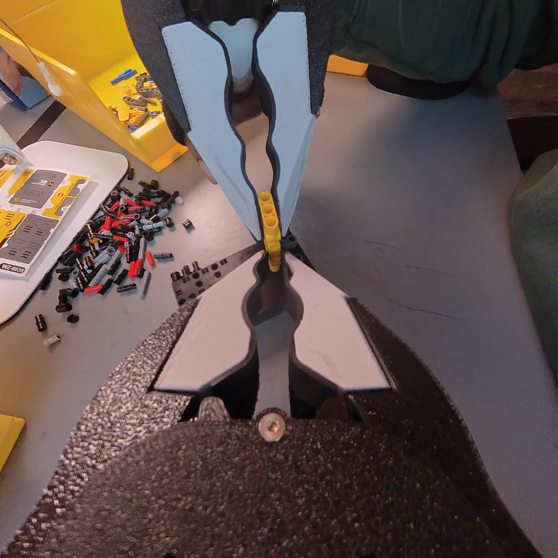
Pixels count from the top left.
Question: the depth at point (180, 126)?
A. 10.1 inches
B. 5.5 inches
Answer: B. 5.5 inches

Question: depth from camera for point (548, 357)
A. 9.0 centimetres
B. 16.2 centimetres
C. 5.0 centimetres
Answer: B. 16.2 centimetres

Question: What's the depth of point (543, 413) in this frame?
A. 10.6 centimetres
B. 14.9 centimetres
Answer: B. 14.9 centimetres

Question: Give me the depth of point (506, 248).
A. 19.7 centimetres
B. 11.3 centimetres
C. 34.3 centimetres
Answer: A. 19.7 centimetres

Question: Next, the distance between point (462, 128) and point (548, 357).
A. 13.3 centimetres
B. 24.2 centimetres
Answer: B. 24.2 centimetres

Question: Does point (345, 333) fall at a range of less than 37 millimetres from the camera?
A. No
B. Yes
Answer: A. No

